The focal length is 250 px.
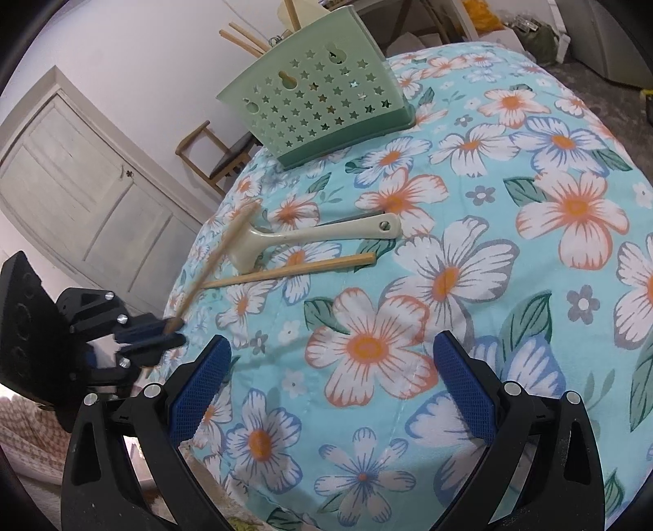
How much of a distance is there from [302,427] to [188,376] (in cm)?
6.8

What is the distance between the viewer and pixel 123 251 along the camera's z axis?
1224mm

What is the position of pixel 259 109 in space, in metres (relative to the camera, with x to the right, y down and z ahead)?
(-0.084, -0.181, 0.234)

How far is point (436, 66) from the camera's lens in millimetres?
227

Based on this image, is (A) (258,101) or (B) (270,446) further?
(A) (258,101)

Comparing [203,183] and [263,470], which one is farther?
[203,183]

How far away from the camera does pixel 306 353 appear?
0.138 meters

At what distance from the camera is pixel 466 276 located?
4.27 inches

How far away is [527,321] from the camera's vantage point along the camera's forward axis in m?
0.081

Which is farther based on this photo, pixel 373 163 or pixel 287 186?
pixel 287 186

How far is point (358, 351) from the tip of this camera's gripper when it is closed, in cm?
1.5

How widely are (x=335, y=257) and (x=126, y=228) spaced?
5.796ft

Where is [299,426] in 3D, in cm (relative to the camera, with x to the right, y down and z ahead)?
(-1.8, 8.4, 11.4)

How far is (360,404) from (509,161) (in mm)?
166

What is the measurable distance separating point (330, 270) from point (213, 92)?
198.7cm

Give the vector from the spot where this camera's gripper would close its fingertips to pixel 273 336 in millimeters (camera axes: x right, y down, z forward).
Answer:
(-41, 9, 31)

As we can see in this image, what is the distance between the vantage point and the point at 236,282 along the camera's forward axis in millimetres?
220

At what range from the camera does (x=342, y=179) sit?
21.6cm

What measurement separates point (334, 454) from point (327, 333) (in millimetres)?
67

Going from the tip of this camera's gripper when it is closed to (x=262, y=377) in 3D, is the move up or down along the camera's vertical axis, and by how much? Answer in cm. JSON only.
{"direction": "down", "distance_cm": 3.3}

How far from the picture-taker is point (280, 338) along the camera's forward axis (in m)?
0.155

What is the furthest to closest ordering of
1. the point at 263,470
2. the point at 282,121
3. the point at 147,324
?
the point at 282,121 > the point at 147,324 > the point at 263,470

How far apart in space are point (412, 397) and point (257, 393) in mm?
97

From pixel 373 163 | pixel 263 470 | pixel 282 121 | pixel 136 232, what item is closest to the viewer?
pixel 263 470

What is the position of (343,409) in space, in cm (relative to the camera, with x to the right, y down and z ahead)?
(0.5, 6.8, 10.7)

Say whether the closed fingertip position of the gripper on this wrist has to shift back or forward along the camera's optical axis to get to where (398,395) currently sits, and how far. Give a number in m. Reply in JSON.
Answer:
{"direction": "back", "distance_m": 0.031}

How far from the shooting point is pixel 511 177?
0.115 m
